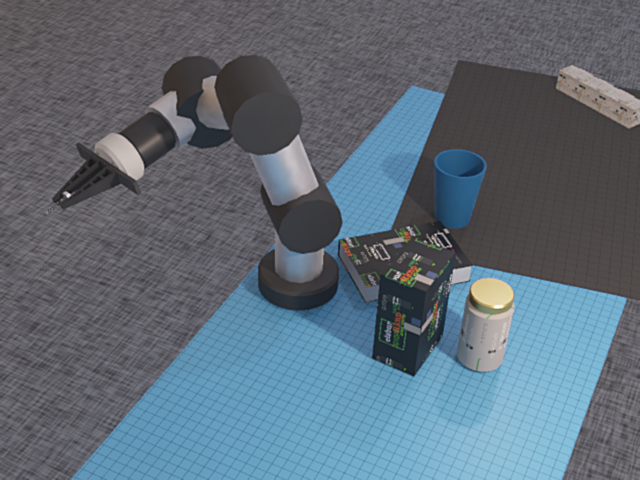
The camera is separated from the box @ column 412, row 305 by 125 cm.
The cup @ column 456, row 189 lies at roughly 153 cm from the camera.
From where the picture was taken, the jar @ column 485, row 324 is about 127 cm away.
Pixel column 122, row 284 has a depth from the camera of 237 cm.
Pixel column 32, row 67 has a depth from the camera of 321 cm.
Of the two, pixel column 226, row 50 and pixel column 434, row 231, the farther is pixel column 226, row 50.
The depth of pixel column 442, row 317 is 134 cm.
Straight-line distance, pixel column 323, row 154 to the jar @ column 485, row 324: 165 cm.
